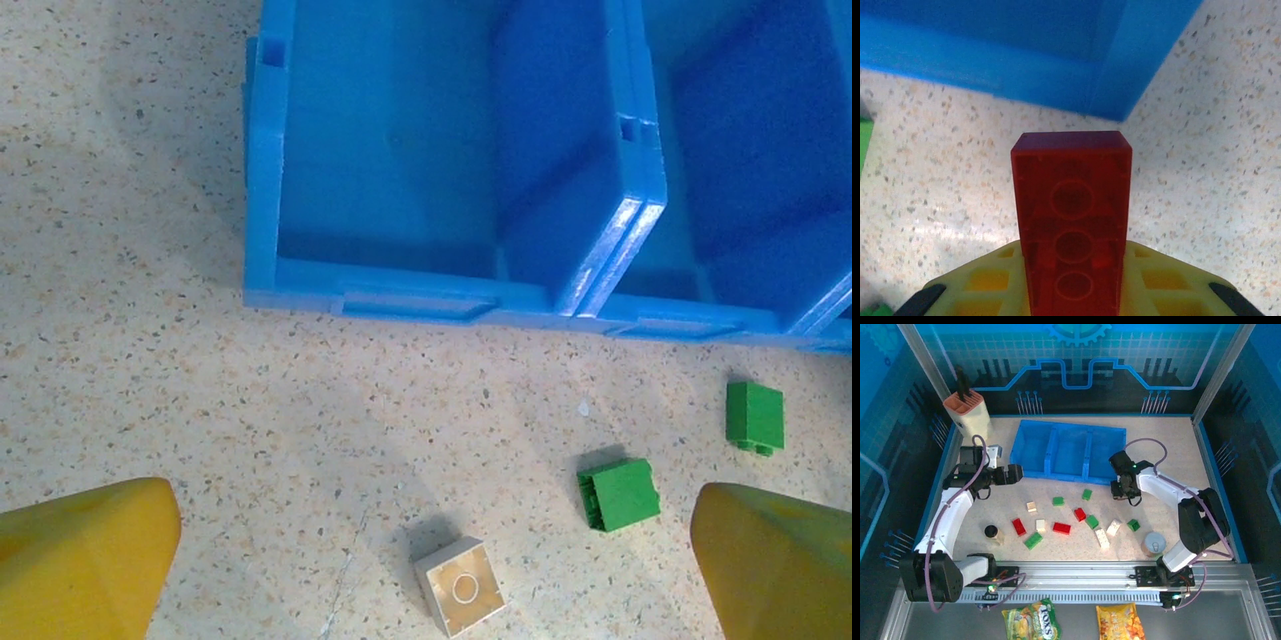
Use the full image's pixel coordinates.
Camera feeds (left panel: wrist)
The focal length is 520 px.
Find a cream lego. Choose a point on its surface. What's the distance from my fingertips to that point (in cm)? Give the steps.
Where the fingertips would meet: at (432, 509), depth ≈ 9.3 cm
Cream lego: at (458, 587), depth ≈ 23.8 cm
Forward = object depth - fingertip depth = 23.8 - 9.3 = 14.5 cm
Right of the fingertips ≈ 1.4 cm
Down from the fingertips ≈ 9.0 cm
Distance = √(forward² + right² + down²) = √(14.5² + 1.4² + 9.0²) = 17.1 cm
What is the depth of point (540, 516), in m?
0.282
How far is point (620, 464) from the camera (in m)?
0.293
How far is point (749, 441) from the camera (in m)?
0.323
